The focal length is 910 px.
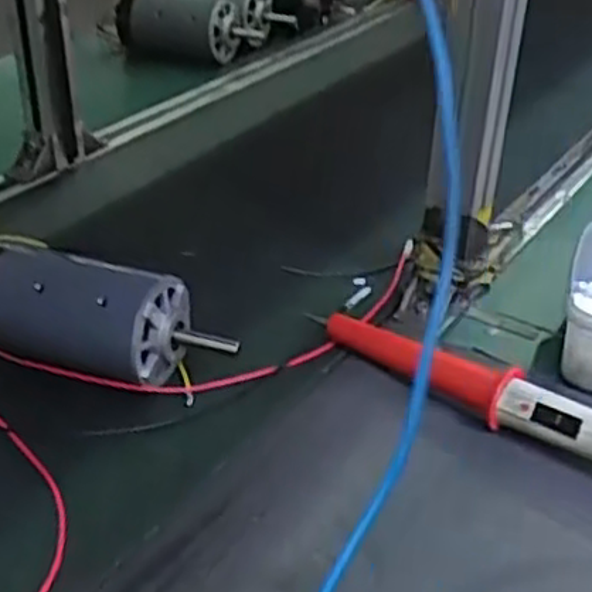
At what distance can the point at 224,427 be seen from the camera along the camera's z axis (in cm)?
59.9

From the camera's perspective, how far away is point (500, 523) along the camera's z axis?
1.770ft

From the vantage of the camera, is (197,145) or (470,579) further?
(197,145)

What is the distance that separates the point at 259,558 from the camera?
510 millimetres

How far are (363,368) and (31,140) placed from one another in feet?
1.575

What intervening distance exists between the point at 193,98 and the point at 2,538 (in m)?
0.795

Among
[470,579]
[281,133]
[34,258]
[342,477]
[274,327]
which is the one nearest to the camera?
[470,579]

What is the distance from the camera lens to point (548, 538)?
0.527 m

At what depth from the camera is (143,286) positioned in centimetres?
62.6

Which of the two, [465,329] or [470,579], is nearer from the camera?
[470,579]

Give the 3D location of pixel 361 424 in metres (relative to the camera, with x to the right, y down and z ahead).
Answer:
(0.044, 0.086, 0.608)

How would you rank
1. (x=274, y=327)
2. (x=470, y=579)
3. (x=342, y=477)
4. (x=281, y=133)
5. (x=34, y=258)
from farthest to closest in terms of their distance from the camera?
(x=281, y=133) > (x=274, y=327) > (x=34, y=258) > (x=342, y=477) > (x=470, y=579)

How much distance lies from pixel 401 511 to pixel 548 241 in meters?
0.394

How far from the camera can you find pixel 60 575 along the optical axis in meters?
0.502

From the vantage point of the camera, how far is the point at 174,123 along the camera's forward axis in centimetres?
112.9

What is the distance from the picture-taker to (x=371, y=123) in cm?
117.6

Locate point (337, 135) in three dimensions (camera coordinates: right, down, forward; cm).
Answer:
(5.4, -20.6, 117.6)

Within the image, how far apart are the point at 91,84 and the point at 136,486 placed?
37.59 inches

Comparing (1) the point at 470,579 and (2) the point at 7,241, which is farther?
(2) the point at 7,241

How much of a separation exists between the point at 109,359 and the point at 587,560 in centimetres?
33.1

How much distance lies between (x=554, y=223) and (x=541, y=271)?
0.311 ft

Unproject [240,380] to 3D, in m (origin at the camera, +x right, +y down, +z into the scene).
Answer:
(-0.040, 0.060, 0.648)

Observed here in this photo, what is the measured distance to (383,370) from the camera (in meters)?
0.662
